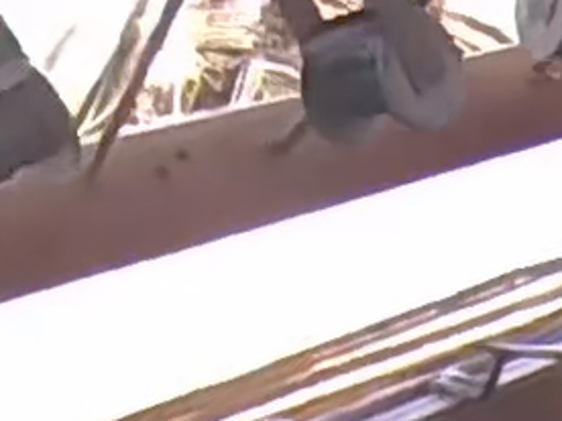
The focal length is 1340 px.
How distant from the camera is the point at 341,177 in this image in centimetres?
82.8

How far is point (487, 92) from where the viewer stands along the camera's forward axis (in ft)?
2.774

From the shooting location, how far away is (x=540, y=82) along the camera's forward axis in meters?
0.854

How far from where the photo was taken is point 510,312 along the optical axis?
911 mm

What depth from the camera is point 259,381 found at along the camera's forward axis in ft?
2.732

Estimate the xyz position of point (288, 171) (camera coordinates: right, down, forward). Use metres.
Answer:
(0.004, -0.023, 0.796)

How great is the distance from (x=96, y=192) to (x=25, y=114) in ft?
0.886

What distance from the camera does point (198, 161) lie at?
0.750 meters

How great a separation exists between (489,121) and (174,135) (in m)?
0.229

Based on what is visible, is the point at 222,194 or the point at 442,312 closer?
the point at 222,194

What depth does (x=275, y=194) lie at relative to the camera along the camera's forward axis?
2.612ft

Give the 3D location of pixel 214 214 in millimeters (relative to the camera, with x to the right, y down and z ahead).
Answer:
(-37, 2, 767)

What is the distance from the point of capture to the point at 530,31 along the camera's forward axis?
59.5 cm

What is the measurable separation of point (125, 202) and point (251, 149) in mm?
91

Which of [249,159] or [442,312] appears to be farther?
[442,312]

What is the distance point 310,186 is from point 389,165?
6.5cm

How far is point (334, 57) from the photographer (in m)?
0.505

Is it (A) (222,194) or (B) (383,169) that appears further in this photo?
(B) (383,169)

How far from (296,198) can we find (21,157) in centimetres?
38.6

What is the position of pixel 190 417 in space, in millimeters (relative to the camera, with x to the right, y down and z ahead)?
(-53, 123, 811)

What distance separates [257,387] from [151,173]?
0.589 ft
